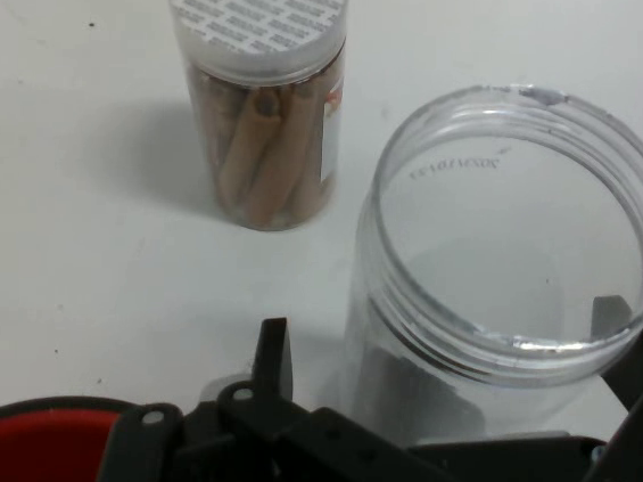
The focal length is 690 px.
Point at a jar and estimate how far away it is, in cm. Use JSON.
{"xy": [261, 38], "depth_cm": 23.5}
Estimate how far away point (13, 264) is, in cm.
32.2
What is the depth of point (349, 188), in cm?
34.8
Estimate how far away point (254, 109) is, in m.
0.258
